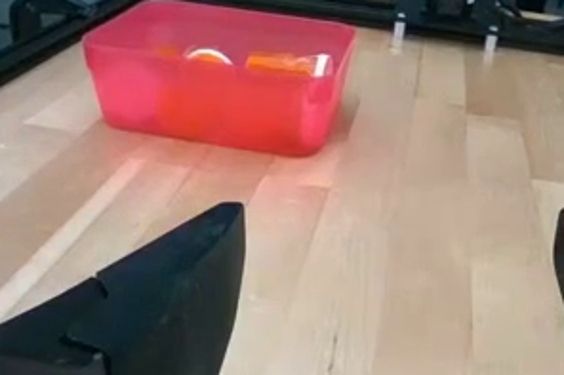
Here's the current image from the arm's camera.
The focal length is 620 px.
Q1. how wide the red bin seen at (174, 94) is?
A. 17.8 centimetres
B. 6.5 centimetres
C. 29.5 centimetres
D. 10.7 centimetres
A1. A

